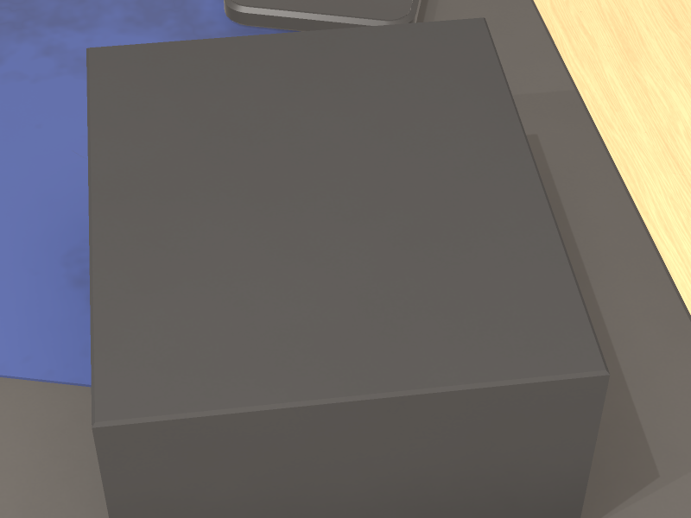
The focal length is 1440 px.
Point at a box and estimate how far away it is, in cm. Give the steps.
Location: (330, 283)
Edges: (90, 274), (572, 267)
Apparent size = √((572 - 90)² + (274 - 267)²) = 482 px
Real size ≈ 11.2 cm
Distance from the camera = focal length × real size / apparent size = 1440 × 11.2 / 482 = 33.5 cm
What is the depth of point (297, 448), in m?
0.317
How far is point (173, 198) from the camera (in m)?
0.352
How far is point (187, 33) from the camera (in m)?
0.502
